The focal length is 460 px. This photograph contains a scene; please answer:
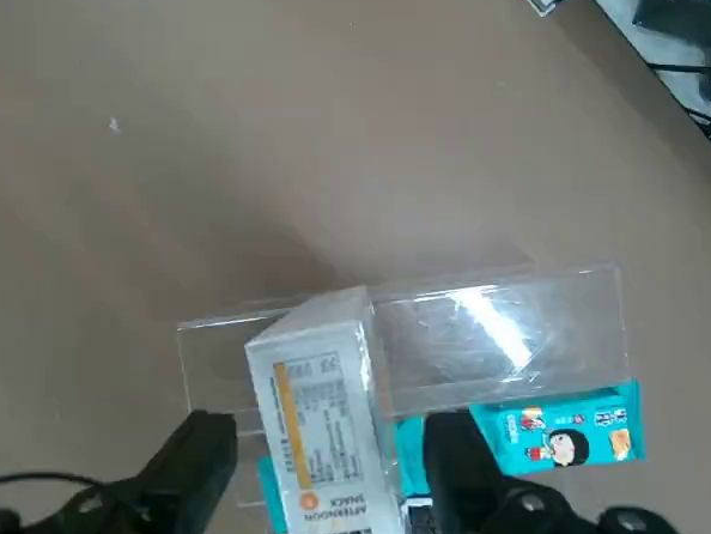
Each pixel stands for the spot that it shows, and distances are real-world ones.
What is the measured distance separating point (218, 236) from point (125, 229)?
0.09m

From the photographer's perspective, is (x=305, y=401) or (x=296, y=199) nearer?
(x=305, y=401)

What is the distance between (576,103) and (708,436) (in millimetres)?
347

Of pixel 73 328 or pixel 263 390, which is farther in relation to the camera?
pixel 73 328

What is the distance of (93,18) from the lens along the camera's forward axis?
1.448 ft

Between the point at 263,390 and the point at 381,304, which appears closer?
the point at 263,390

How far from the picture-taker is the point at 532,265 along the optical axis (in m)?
0.44

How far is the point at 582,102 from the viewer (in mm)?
431

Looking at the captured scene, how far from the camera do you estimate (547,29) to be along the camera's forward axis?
1.407 ft

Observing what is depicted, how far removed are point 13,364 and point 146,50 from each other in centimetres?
33.3

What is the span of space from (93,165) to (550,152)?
1.427ft

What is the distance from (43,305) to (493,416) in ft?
1.41

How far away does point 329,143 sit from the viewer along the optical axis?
0.44 metres

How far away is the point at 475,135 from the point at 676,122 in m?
0.19

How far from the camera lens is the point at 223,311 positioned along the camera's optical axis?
0.45 metres

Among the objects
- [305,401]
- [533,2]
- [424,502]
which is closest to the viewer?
[305,401]

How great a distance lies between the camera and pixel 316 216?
443 millimetres

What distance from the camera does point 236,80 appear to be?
440 mm

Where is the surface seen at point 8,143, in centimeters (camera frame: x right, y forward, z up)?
(-33.3, 44.9, 11.9)

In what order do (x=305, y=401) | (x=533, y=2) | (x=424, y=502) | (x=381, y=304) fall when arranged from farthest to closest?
(x=533, y=2), (x=424, y=502), (x=381, y=304), (x=305, y=401)

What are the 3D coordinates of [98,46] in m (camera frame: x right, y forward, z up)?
(-0.243, 0.442, 0.209)

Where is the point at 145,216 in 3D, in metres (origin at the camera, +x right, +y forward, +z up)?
(-0.202, 0.448, 0.049)

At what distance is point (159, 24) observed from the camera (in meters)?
0.44
